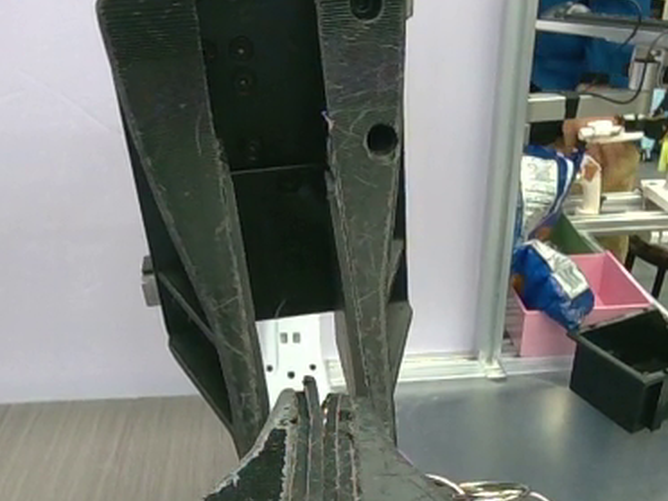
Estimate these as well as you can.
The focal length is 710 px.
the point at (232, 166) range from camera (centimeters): 19.2
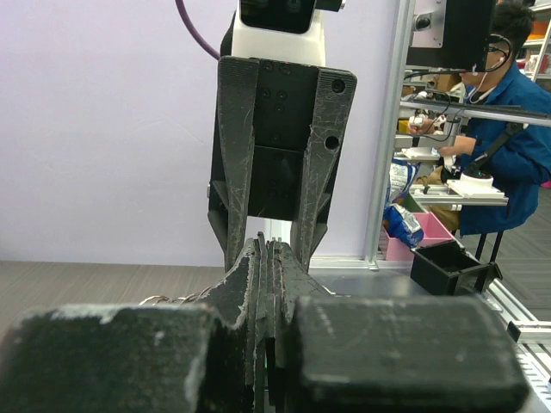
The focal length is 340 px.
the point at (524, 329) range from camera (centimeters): 62.1
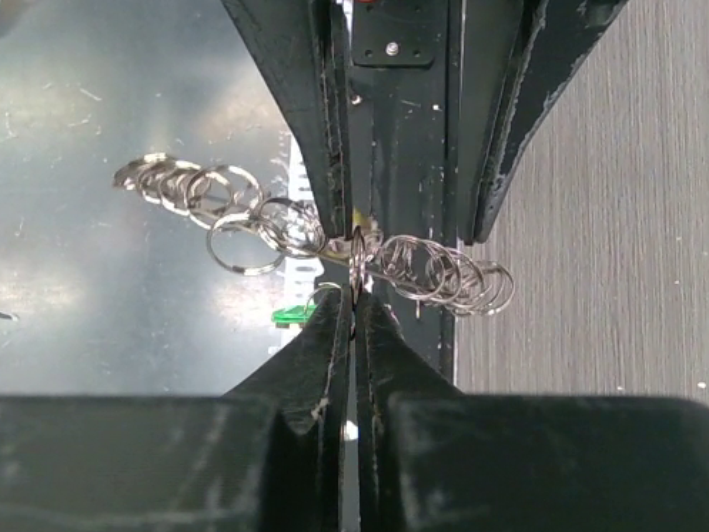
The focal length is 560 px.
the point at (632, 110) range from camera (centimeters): 44.2
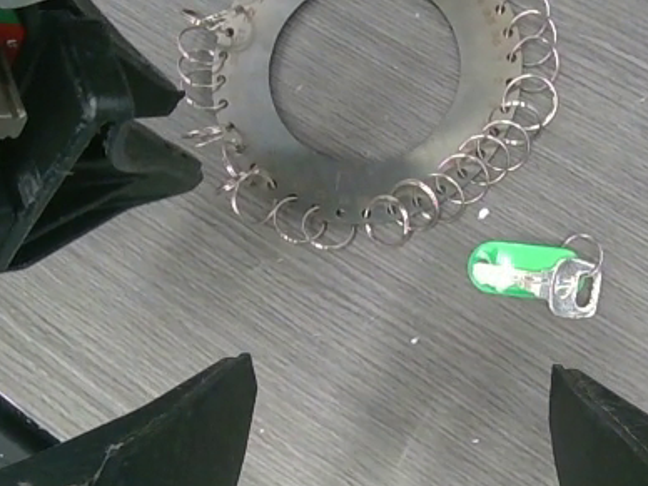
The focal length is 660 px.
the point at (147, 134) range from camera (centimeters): 21.3
